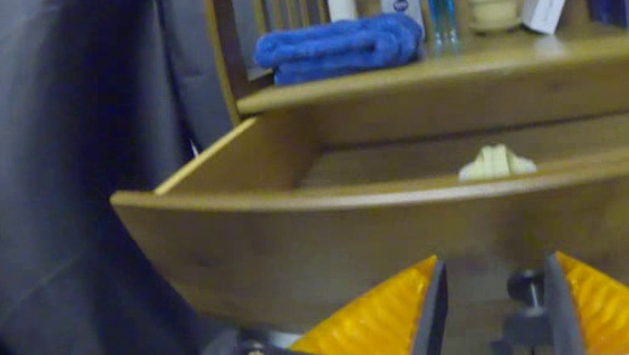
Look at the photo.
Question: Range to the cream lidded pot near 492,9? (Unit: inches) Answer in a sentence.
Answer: The camera sees the cream lidded pot near 492,9 at a depth of 18.7 inches.

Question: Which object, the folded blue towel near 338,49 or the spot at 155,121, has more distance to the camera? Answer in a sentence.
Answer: Of the pair the folded blue towel near 338,49 and the spot at 155,121, the one farther out is the spot at 155,121.

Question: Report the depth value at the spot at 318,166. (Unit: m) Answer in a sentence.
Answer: From the lens, the spot at 318,166 is about 0.505 metres away.

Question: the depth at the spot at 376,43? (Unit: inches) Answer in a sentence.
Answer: The camera sees the spot at 376,43 at a depth of 15.1 inches.

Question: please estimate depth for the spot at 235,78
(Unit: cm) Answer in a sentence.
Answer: The spot at 235,78 sits 40.9 centimetres from the camera.

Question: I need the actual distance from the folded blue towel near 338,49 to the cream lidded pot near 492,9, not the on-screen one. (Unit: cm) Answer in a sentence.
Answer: The cream lidded pot near 492,9 lies at a distance from the folded blue towel near 338,49 of about 26.7 centimetres.

